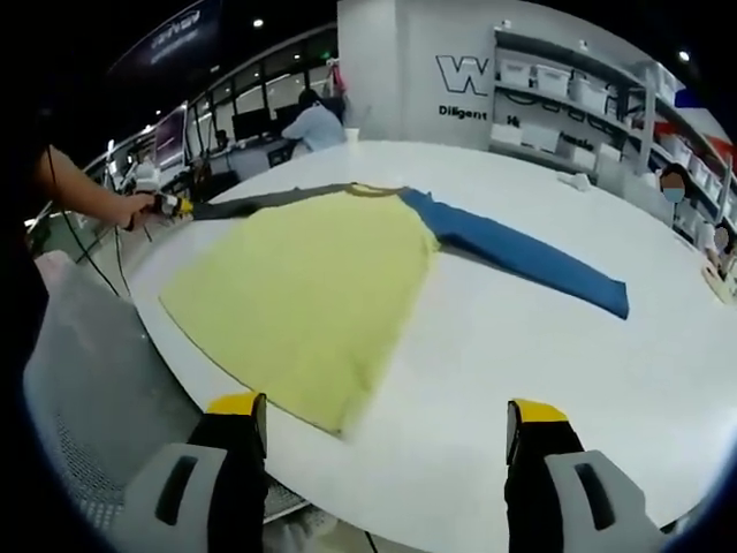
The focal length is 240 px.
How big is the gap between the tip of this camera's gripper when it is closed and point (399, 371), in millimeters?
58

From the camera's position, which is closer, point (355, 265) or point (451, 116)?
point (355, 265)

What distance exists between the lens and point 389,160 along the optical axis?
69.3cm

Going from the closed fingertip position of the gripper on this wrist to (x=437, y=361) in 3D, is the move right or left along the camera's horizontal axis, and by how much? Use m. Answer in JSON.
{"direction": "right", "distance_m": 0.034}

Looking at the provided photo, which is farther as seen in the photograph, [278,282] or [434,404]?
[278,282]

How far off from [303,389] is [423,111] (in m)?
2.838

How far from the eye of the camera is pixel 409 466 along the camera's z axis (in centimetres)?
12.9

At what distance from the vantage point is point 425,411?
15.8 centimetres

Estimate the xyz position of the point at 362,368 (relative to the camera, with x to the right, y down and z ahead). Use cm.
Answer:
(-1.6, 6.3, 18.5)

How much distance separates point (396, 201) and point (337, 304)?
10.34 inches

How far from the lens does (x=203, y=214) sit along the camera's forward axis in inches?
19.06

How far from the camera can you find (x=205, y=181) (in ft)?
6.561

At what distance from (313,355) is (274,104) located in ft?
15.177

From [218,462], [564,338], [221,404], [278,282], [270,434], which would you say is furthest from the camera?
[278,282]

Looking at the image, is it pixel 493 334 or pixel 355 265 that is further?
pixel 355 265

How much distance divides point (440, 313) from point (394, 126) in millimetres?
2600

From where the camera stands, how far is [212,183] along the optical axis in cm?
203.1

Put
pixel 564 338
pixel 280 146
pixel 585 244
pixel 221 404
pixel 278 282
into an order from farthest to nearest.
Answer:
pixel 280 146 → pixel 585 244 → pixel 278 282 → pixel 564 338 → pixel 221 404

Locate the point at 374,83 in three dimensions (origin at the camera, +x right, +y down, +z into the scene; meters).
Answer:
(-0.075, -2.143, 1.881)

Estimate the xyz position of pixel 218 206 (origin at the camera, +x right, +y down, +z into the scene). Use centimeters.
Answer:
(-42.6, -21.2, 50.5)

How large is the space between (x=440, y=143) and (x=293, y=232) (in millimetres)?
2577

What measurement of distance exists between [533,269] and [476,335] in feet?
0.458

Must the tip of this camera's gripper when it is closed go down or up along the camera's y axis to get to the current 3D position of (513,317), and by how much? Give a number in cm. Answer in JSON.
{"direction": "up", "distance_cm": 2.6}

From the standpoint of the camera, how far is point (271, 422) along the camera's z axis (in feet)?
0.495

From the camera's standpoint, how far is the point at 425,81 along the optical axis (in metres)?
1.862

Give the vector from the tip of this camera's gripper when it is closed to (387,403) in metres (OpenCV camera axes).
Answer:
(-0.007, 0.029, 0.037)

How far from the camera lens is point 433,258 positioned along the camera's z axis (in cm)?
29.3
